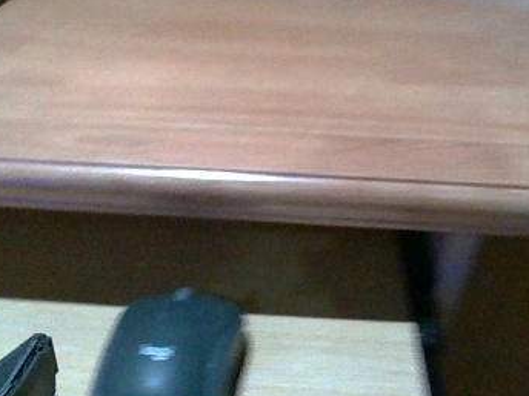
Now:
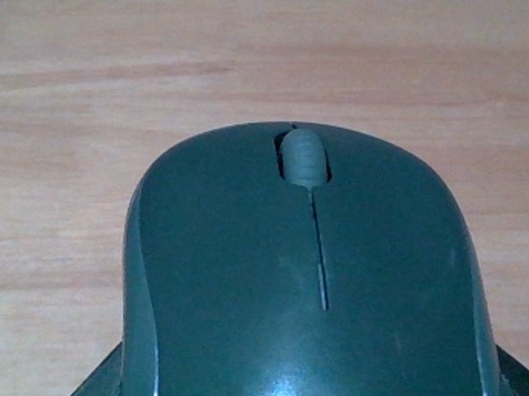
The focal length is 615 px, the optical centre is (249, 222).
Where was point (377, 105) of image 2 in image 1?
[216, 40]
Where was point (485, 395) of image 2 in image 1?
on the gripper
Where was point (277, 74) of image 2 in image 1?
[161, 29]
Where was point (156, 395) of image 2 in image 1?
moved
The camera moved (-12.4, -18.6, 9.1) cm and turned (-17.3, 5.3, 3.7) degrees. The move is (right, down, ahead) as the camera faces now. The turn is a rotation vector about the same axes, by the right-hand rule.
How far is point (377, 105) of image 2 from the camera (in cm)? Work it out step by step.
In image 1: (216, 40)
Lens distortion: small
Corrected for the turn = (216, 40) rotated by (17.3, -5.3, -3.7) degrees = (128, -188)
Parallax in y = -188 - 105 = -293 px
Pixels from centre = -188 - 222 = -410 px
Depth = (focal length * move down - pixels from centre * move ahead) / parallax = (615 * (-18.6) - (-410) * 9.1) / (-293) = (-11439 - (-3731)) / (-293) = -7708 / (-293) = 26.3 cm
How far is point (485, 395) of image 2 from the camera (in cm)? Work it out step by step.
In image 1: it moves with the camera, so can't triangulate
Depth: about 7.8 cm
